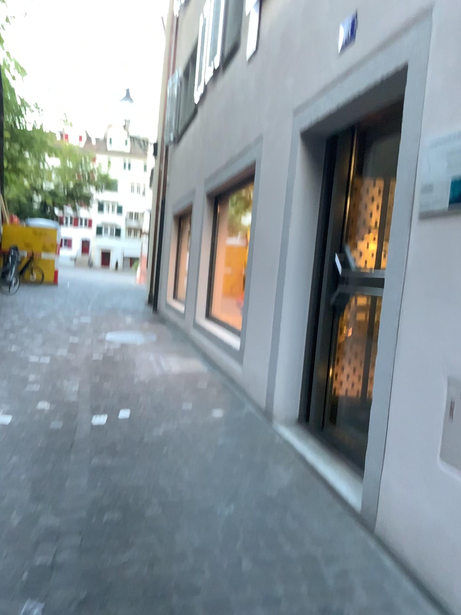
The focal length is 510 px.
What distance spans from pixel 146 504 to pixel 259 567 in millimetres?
686

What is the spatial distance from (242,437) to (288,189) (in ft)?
5.89

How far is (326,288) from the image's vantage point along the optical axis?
3512 mm

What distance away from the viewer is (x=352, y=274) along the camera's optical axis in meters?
3.46

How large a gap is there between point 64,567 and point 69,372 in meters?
3.01

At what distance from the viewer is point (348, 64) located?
2.89 metres

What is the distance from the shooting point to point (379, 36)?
253 centimetres

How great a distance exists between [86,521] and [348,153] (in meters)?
2.67

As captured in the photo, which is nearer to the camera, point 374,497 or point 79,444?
point 374,497

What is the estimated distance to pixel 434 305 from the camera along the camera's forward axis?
6.49ft

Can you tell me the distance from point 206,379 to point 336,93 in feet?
9.56

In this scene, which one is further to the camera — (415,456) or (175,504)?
(175,504)

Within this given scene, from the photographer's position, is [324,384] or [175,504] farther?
[324,384]

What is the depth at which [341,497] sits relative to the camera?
2.61m

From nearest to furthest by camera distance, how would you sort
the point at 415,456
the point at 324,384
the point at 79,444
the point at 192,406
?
the point at 415,456
the point at 79,444
the point at 324,384
the point at 192,406

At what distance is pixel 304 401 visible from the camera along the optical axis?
11.9ft

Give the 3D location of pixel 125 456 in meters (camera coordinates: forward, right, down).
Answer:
(3.05, -0.62, 0.92)

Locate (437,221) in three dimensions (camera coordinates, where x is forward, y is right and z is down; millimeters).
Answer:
(2008, 809, -311)

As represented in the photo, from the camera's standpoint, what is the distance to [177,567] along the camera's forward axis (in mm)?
2023

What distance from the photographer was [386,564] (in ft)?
6.88

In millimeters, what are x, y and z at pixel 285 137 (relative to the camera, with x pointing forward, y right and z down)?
(3789, 413, -1206)

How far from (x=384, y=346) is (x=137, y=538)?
1.37 m

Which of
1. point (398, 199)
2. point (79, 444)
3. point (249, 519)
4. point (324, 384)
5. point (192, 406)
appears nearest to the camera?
point (398, 199)
